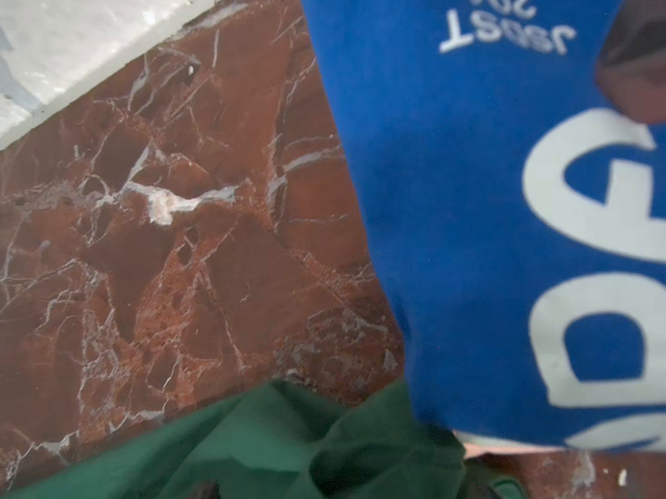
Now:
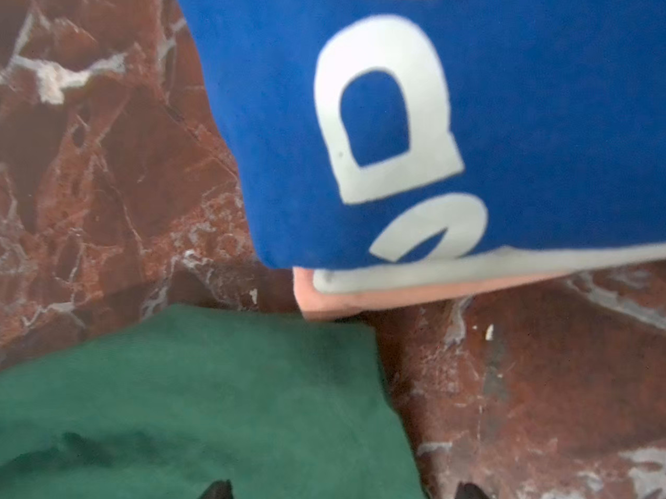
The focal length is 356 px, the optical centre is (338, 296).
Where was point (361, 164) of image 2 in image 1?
[581, 379]
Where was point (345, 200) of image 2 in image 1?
[553, 402]
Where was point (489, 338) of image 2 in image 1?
[622, 484]
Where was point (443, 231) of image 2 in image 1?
[655, 438]
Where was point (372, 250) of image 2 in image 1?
[568, 441]
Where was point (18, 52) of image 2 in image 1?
[132, 179]
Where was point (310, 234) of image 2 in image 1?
[499, 419]
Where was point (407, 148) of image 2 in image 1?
[638, 376]
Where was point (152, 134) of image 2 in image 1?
[259, 258]
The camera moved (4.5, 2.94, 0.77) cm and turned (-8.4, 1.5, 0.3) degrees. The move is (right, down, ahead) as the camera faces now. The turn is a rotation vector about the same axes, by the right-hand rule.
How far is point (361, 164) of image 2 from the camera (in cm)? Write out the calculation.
Match in image 1: (581, 379)
Lens distortion: small, but non-square pixels can throw off triangulation
Estimated depth ~ 7.0 cm
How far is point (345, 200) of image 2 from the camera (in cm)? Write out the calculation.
Match in image 1: (553, 402)
Lens distortion: small
With the camera's turn undone = (553, 402) rotated by (8.4, -1.5, -0.3) degrees = (534, 345)
Parallax in x = 534 - 345 = 189 px
Pixels from centre = 534 - 338 = 196 px
Depth = (focal length * move right - pixels from centre * move ahead) / parallax = (356 * 4.5 - 196 * 0.77) / 189 = (1602 - 150.92) / 189 = 1451.08 / 189 = 7.7 cm
